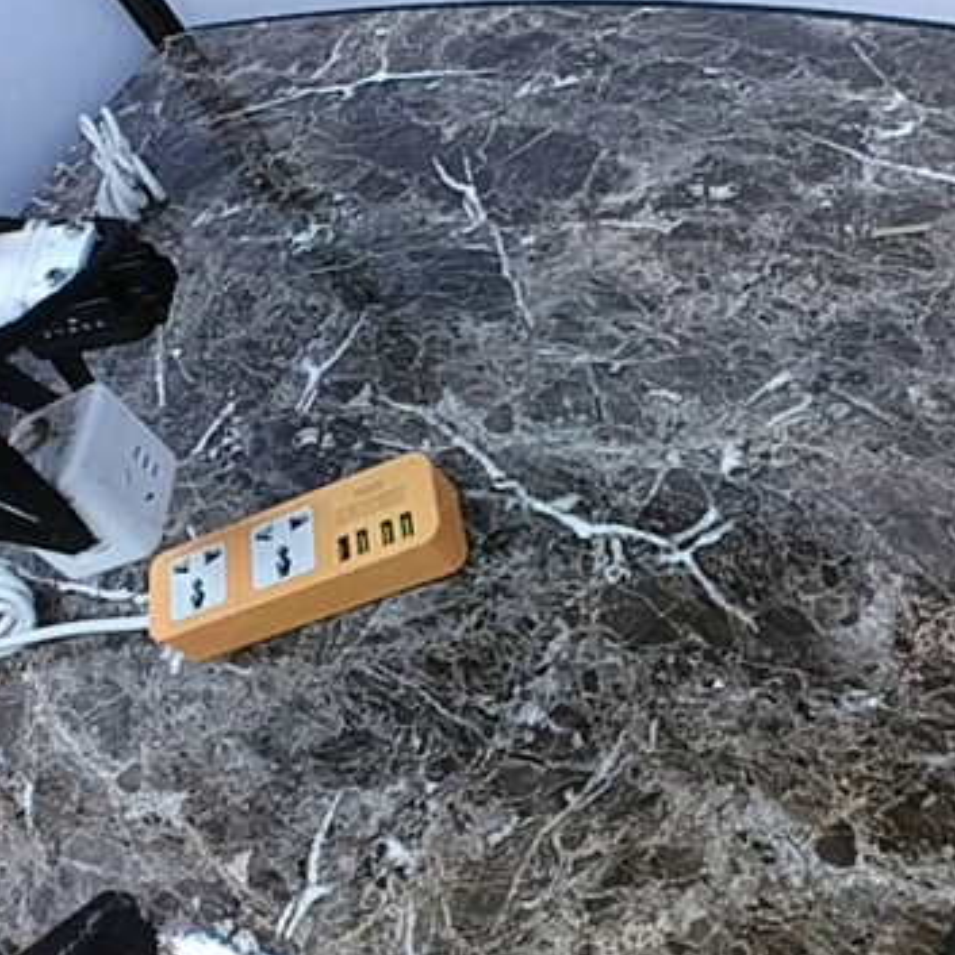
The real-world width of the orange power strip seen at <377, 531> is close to 57 millimeters.
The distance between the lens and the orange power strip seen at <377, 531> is 399 millimeters.
